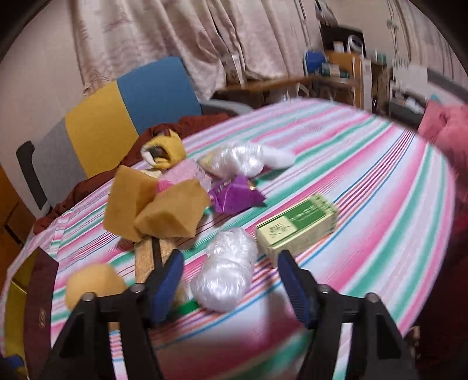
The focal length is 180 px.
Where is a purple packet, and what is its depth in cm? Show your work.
Position in the image: (234, 196)
Edge pixels: (212, 203), (257, 188)
Span in pixels = √((257 − 212)² + (203 − 188)²) = 47 px
Real span ≈ 5.2 cm
Distance = focal length × real span ÷ span in pixels = 180 × 5.2 ÷ 47 = 19.9 cm
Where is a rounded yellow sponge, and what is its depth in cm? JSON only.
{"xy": [93, 283], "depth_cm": 10.1}
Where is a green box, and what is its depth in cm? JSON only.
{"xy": [295, 231], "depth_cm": 13.6}
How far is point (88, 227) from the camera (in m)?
0.275
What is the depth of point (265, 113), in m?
0.453
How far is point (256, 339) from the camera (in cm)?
10.5
